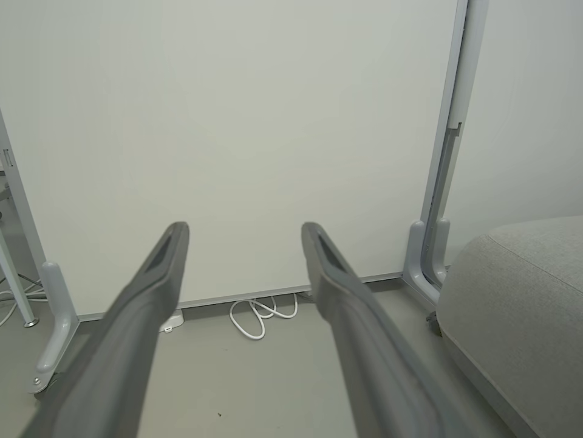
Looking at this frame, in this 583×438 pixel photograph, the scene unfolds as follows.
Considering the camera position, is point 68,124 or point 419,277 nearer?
point 68,124

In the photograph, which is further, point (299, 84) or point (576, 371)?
point (299, 84)

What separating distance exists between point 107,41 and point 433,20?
2.222 feet

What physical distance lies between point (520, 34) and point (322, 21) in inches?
19.34

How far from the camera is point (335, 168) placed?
2.410 feet

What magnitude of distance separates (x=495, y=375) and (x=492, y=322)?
0.089 meters

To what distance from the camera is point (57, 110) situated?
1.712 ft

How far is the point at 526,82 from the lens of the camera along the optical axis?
0.776 metres

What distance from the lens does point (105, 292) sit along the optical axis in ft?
2.302

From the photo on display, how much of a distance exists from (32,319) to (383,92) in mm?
1124

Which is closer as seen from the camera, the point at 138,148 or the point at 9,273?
the point at 138,148

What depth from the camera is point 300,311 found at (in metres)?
0.876

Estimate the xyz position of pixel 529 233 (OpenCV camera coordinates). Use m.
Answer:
(0.421, 0.025, 0.566)

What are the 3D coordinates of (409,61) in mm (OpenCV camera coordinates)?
(262, -352, 677)

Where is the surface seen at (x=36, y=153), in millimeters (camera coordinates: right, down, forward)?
(-525, -135, 540)

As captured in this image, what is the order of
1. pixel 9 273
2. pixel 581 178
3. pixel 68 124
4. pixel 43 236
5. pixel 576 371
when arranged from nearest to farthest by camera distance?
pixel 576 371, pixel 68 124, pixel 43 236, pixel 9 273, pixel 581 178

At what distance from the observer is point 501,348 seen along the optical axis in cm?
52.5

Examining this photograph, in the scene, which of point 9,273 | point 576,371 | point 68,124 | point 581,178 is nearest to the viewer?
point 576,371

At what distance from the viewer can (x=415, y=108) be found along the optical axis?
727 millimetres

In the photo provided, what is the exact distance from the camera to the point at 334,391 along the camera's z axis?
2.142 feet

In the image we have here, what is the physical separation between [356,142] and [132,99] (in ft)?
1.655

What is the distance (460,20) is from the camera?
0.669 metres

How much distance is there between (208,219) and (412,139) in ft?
1.755
